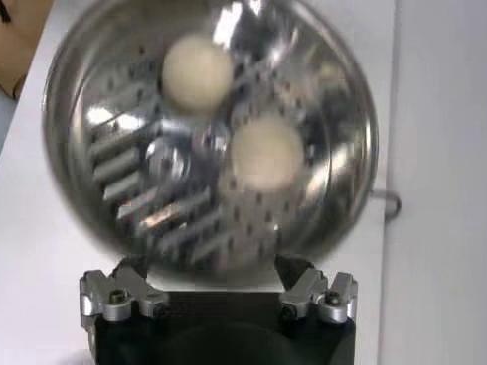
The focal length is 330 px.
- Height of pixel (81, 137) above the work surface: 6 in
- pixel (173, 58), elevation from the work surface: 7 in
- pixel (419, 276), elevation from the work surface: 0 in
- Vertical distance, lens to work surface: 19 in
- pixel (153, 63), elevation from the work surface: 6 in
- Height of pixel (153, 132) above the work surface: 6 in
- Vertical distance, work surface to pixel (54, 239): 0 in
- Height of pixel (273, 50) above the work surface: 6 in
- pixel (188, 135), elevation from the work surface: 6 in
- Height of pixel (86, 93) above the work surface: 6 in
